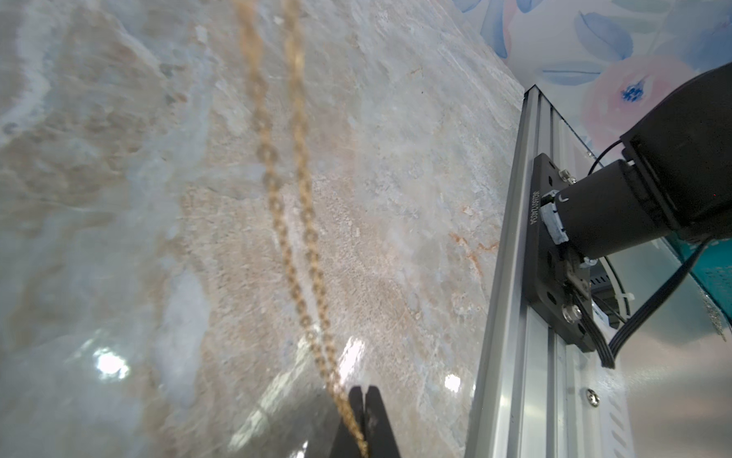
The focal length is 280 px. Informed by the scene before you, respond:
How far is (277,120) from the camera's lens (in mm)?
139

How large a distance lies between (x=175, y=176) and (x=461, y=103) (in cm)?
25.1

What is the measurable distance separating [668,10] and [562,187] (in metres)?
0.270

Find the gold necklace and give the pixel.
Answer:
[330,365]

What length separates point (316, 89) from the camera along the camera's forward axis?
0.165m

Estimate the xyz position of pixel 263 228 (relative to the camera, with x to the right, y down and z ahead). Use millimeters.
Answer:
(-42, 0, 112)

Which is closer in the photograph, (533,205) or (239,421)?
(239,421)

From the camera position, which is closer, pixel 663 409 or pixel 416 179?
pixel 416 179

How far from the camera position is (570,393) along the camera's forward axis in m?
0.177

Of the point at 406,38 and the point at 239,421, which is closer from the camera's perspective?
the point at 239,421

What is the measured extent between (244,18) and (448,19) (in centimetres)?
29.1

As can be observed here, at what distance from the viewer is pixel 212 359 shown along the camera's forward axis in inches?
3.36

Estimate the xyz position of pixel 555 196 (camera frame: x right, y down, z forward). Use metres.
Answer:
(0.167, -0.026, 0.243)

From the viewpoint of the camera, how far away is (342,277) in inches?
4.80

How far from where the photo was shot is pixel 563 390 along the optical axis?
17.5 centimetres

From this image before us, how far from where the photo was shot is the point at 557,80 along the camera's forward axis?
43.7 cm

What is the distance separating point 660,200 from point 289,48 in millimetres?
255

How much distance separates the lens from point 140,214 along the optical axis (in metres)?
0.091
